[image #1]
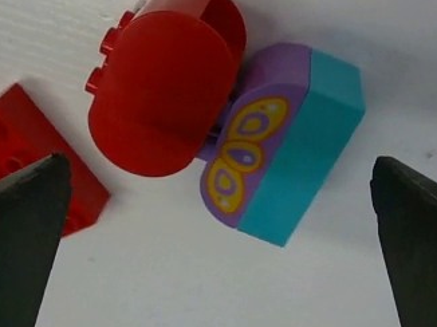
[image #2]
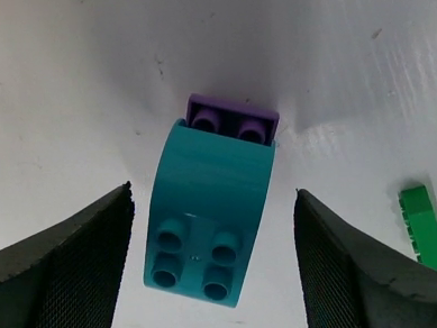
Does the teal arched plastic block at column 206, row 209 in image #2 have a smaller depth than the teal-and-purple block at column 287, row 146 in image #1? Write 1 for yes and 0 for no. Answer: 1
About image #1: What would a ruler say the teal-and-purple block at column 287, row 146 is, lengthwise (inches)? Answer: 2.7 in.
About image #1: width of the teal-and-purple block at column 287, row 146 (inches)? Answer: 1.5 in.
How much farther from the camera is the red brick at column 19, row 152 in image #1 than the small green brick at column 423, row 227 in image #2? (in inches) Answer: 1.3 in.
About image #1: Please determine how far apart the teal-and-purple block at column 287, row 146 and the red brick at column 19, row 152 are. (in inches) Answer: 4.1 in.
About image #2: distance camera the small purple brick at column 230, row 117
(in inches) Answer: 6.4 in.
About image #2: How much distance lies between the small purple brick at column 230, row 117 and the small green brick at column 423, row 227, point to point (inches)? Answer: 3.4 in.
